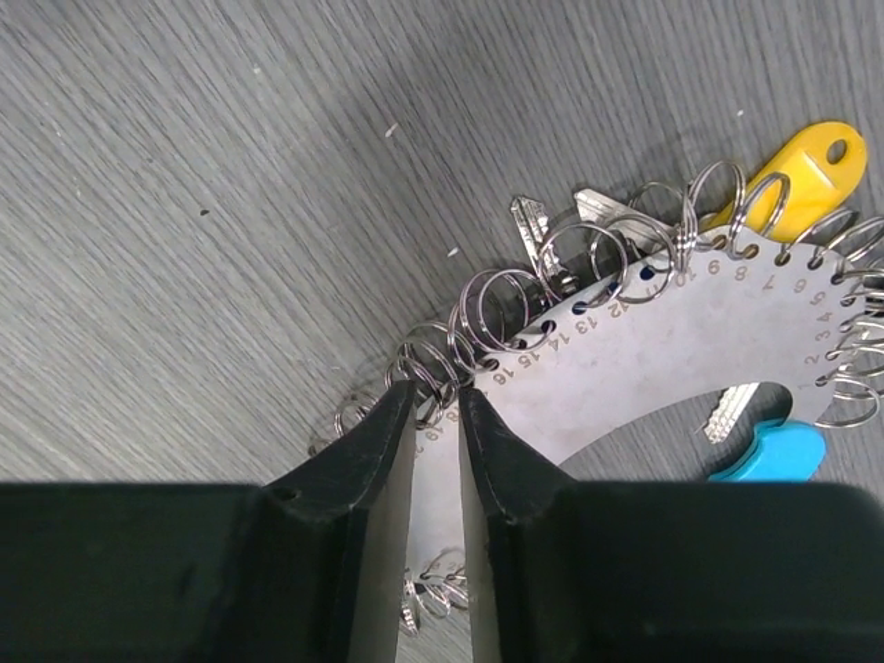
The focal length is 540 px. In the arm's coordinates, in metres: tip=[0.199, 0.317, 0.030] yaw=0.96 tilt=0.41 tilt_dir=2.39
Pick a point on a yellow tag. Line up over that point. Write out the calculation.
Yellow tag: pixel (823, 159)
Going straight down, the gripper lands at: (432, 380)
Gap right in the image ≈ 0.098 m
Gap up in the image ≈ 0.062 m
Image right, in the arm's axes = (cos(yaw), sin(yaw)) = (cos(0.96), sin(0.96)) = (0.574, 0.819)
Image up, in the arm's axes = (-sin(yaw), cos(yaw)) = (-0.819, 0.574)
Move = gap right * image right + gap up * image up = 0.098 * (0.574, 0.819) + 0.062 * (-0.819, 0.574) = (0.005, 0.116) m
New position = tip + move = (0.199, 0.317) + (0.005, 0.116) = (0.204, 0.433) m
Length of the move = sqrt(0.005^2 + 0.116^2) = 0.116 m
Lined up before moving (within 0.02 m)? 0.116 >= 0.02, so no
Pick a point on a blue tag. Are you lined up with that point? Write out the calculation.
Blue tag: pixel (788, 449)
Going straight down, the gripper lands at: (432, 380)
Gap right in the image ≈ 0.119 m
Gap up in the image ≈ -0.032 m
Image right, in the arm's axes = (cos(yaw), sin(yaw)) = (cos(0.96), sin(0.96)) = (0.574, 0.819)
Image up, in the arm's axes = (-sin(yaw), cos(yaw)) = (-0.819, 0.574)
Move = gap right * image right + gap up * image up = 0.119 * (0.574, 0.819) + (-0.032) * (-0.819, 0.574) = (0.095, 0.079) m
New position = tip + move = (0.199, 0.317) + (0.095, 0.079) = (0.294, 0.396) m
Length of the move = sqrt(0.095^2 + 0.079^2) = 0.124 m
Lined up (within 0.02 m)? 0.124 >= 0.02, so no
